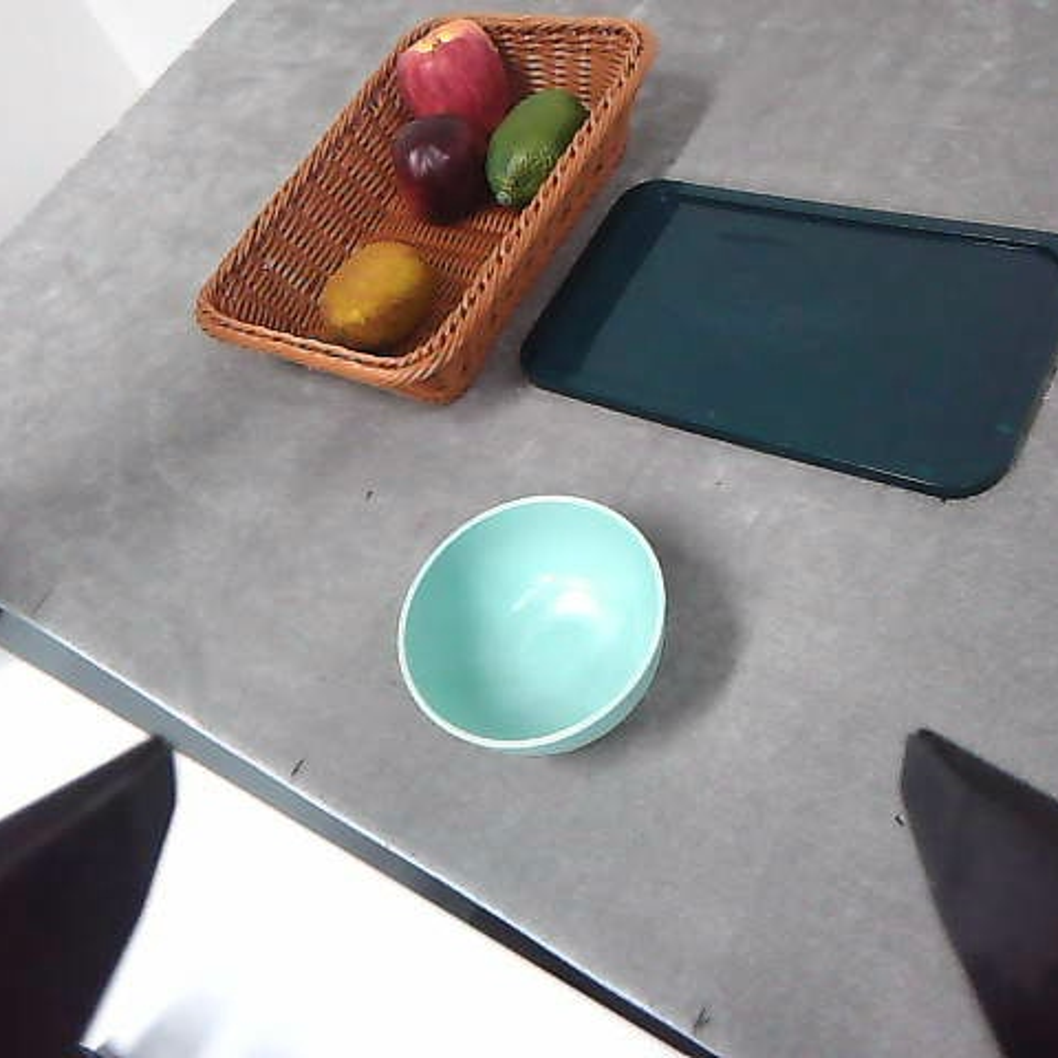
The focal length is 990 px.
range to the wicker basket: 635 mm.
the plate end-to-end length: 270 mm.
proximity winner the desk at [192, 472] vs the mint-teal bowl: The mint-teal bowl.
